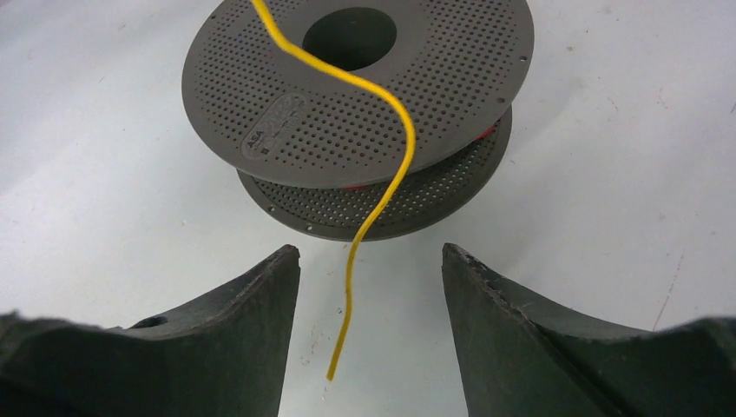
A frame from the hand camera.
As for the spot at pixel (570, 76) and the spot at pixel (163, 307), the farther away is the spot at pixel (570, 76).
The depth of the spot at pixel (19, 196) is 281 mm.
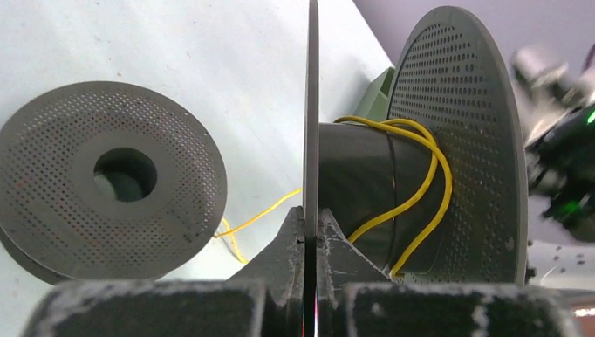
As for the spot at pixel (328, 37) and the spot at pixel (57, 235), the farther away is the spot at pixel (328, 37).
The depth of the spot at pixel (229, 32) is 593 mm.
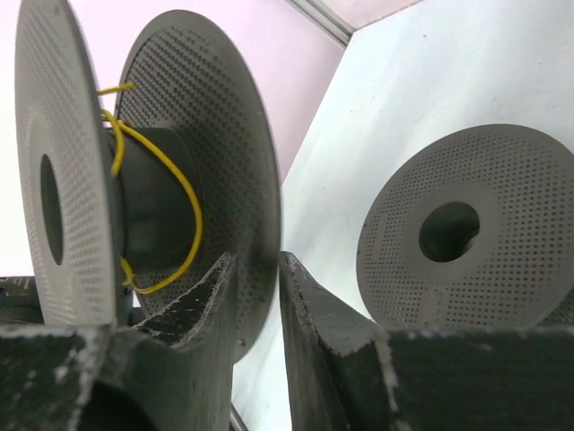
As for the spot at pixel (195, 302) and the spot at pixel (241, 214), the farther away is the spot at pixel (241, 214).
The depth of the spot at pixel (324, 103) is 760 mm.
